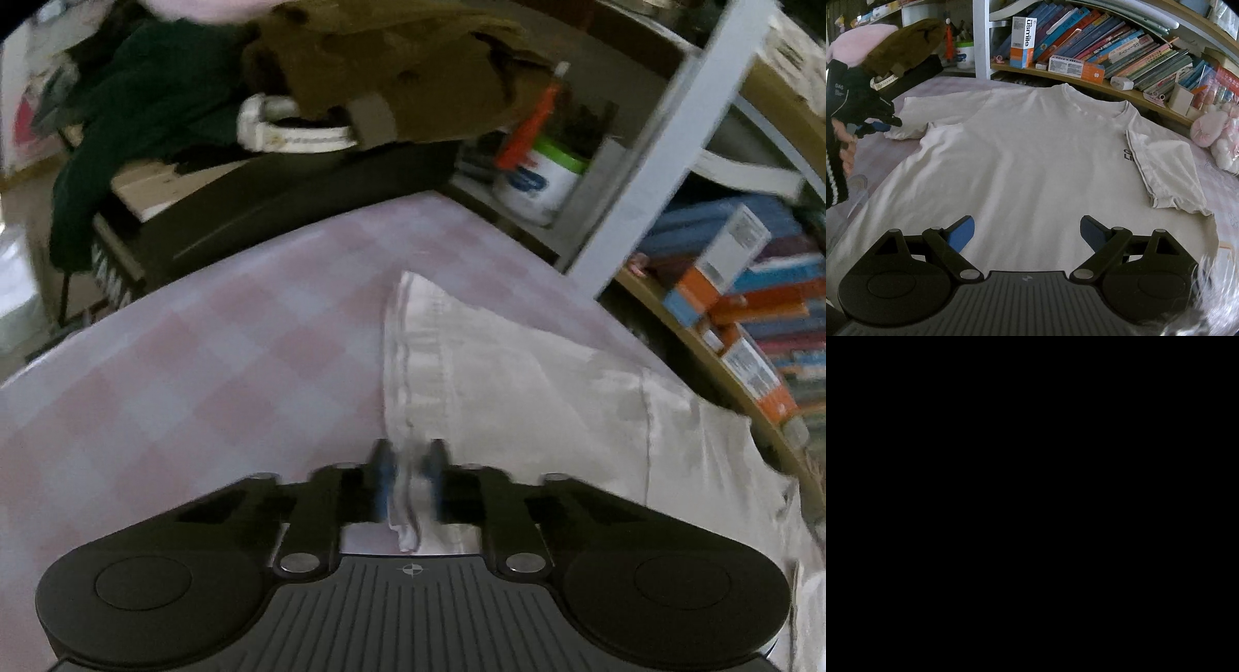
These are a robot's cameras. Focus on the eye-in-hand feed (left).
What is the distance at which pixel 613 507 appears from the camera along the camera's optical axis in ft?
0.246

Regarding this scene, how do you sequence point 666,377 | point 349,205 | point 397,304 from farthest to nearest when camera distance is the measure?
point 666,377 → point 349,205 → point 397,304

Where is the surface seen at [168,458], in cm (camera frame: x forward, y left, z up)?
(12.8, 9.9, -4.1)

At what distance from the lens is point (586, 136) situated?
43.2 centimetres

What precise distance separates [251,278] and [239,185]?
7.8 cm

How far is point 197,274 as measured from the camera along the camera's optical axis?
19.3cm

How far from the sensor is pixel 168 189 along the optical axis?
0.683 ft

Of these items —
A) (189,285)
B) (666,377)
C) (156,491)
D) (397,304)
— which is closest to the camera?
(156,491)

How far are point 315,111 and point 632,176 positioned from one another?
27.6cm

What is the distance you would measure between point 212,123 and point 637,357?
41.9cm

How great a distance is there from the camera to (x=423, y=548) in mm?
140

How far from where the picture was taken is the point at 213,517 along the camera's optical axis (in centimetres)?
7.5

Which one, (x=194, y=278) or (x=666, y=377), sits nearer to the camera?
(x=194, y=278)

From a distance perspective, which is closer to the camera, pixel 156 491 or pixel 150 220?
pixel 156 491

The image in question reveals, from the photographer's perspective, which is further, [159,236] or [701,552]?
[159,236]

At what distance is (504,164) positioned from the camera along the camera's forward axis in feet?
1.189

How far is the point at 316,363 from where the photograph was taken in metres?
0.188

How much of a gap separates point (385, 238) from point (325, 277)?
7.4 cm

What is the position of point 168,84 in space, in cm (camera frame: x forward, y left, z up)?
(19.3, 18.8, 20.7)

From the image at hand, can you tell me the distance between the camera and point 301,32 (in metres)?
0.189

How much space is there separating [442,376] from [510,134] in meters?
0.289

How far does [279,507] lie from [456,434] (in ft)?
0.383

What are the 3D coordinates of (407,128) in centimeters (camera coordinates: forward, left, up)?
(26.5, 0.6, 17.8)
